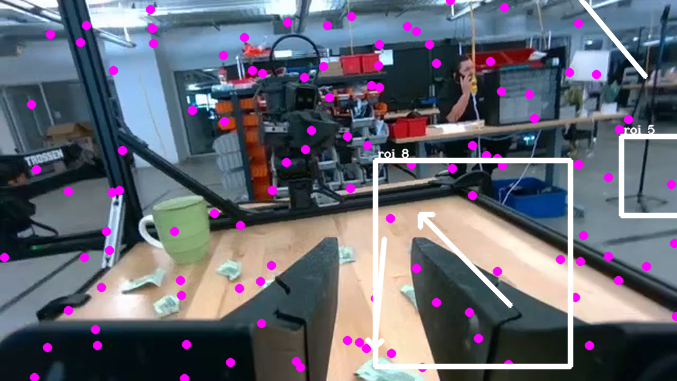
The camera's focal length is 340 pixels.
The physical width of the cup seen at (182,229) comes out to 0.12 metres.
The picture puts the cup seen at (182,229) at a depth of 0.57 metres.
